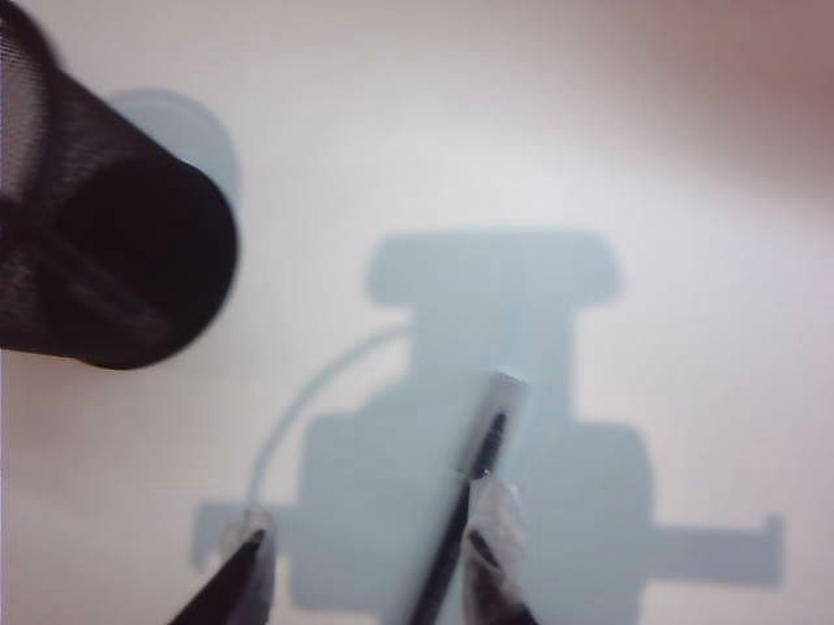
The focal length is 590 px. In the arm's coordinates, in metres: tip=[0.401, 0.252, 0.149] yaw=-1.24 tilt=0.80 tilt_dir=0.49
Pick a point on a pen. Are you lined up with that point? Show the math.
Pen: at (450, 538)
Going straight down, the gripper lands at: (450, 497)
Error right in the picture: about 0.000 m
Error up in the picture: about -0.013 m
Picture right, in the arm's axes = (cos(yaw), sin(yaw)) = (cos(-1.24), sin(-1.24)) = (0.325, -0.946)
Picture up, in the arm's axes = (-sin(yaw), cos(yaw)) = (0.946, 0.325)
Move = error right * picture right + error up * picture up = 0.000 * (0.325, -0.946) + (-0.013) * (0.946, 0.325) = (-0.012, -0.004) m
Goal = tip + move = (0.401, 0.252) + (-0.012, -0.004) = (0.389, 0.248) m
Distance to move = sqrt((-0.012)^2 + (-0.004)^2) = 0.013 m
Lined up (within 0.02 m)? 0.013 < 0.02, so yes
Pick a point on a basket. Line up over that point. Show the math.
Basket: at (104, 249)
Going straight down, the gripper lands at: (450, 497)
Error right in the picture: about -0.086 m
Error up in the picture: about 0.066 m
Picture right, in the arm's axes = (cos(yaw), sin(yaw)) = (cos(-1.24), sin(-1.24)) = (0.325, -0.946)
Picture up, in the arm's axes = (-sin(yaw), cos(yaw)) = (0.946, 0.325)
Move = error right * picture right + error up * picture up = -0.086 * (0.325, -0.946) + 0.066 * (0.946, 0.325) = (0.034, 0.103) m
Goal = tip + move = (0.401, 0.252) + (0.034, 0.103) = (0.435, 0.355) m
Distance to move = sqrt(0.034^2 + 0.103^2) = 0.108 m
Lined up to begin with (within 0.02 m)? 0.108 >= 0.02, so no
